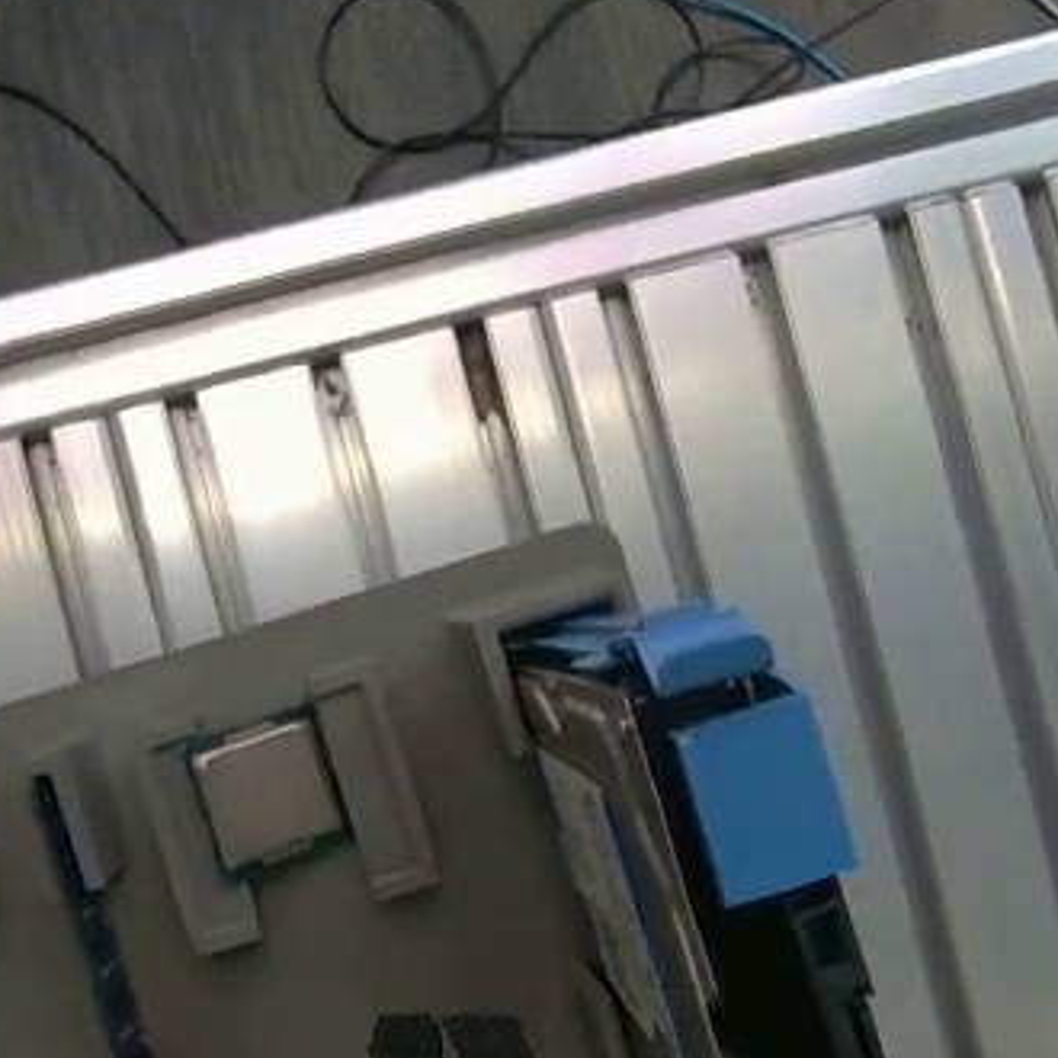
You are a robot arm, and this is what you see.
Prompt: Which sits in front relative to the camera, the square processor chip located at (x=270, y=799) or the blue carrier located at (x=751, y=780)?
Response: the blue carrier

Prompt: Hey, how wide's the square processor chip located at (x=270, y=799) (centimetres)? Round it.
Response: 3 cm

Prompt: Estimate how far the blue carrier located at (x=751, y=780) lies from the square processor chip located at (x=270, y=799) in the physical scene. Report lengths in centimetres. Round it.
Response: 16 cm

